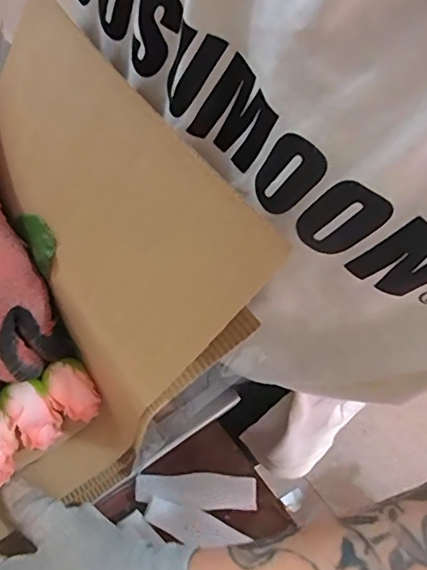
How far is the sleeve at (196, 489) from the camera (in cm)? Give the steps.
Opposite edges: (135, 491), (256, 491)
Physical span ≈ 9.2 cm
Apparent span = 256 - 135 = 121 px
Focal length ≈ 520 px
Depth = focal length × physical span / apparent span = 520 × 9.2 / 121 = 39.5 cm
